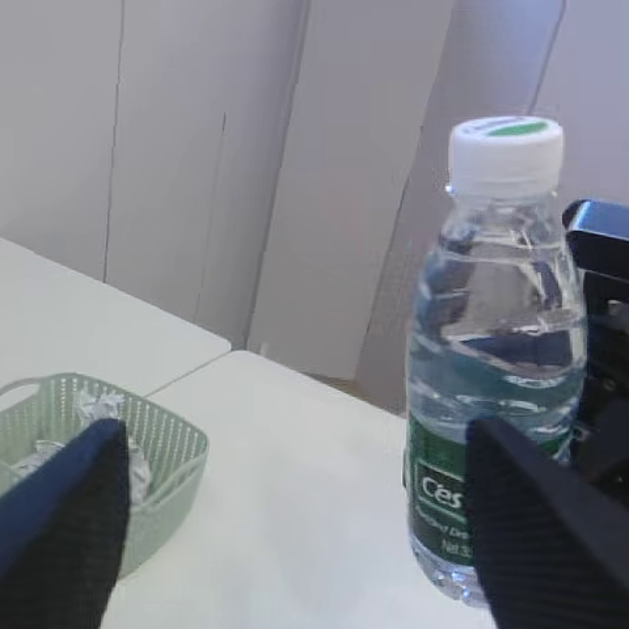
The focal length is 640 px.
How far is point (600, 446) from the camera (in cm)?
24.3
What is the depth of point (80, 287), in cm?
111.2
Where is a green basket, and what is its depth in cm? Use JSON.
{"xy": [169, 459], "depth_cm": 65.8}
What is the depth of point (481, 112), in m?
1.74
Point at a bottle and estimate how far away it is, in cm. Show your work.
Location: (502, 329)
Edge pixels: (408, 356), (584, 366)
Size in pixels = sqrt((584 - 408)^2 + (366 - 356)^2) = 176 px
Actual size: about 5.5 cm
Depth = focal length * actual size / size in pixels = 640 * 5.5 / 176 = 20.0 cm
